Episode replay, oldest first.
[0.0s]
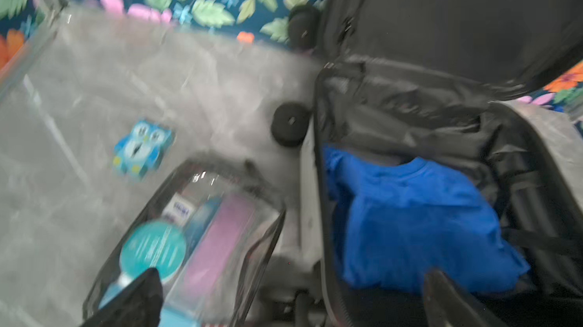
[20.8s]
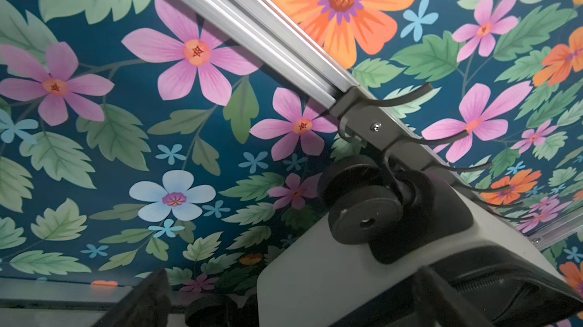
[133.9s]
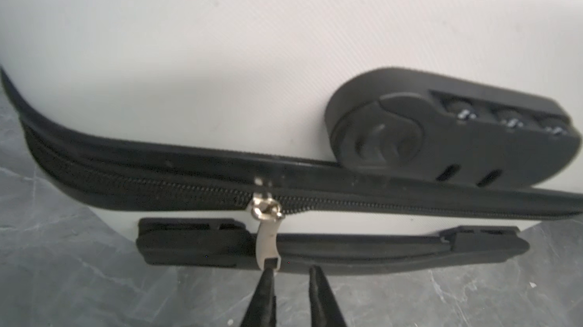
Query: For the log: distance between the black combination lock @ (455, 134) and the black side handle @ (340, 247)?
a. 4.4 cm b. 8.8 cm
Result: b
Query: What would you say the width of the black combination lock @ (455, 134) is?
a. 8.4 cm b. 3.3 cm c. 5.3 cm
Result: b
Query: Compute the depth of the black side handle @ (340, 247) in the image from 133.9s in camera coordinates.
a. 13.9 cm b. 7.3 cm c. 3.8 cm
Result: a
